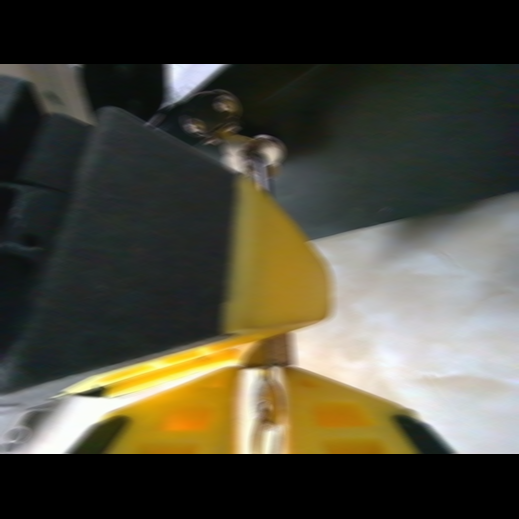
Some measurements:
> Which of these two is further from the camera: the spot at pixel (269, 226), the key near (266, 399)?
the key near (266, 399)
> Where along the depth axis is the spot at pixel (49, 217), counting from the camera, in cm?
about 6 centimetres
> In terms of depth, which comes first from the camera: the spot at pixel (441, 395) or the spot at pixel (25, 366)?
the spot at pixel (25, 366)
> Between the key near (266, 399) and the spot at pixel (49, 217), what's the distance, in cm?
about 8 centimetres
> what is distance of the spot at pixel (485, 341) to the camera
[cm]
about 10 centimetres
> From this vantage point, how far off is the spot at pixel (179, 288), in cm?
about 6 centimetres
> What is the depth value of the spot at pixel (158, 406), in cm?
about 7 centimetres
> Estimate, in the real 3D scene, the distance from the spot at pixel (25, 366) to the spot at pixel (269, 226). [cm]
about 5 centimetres
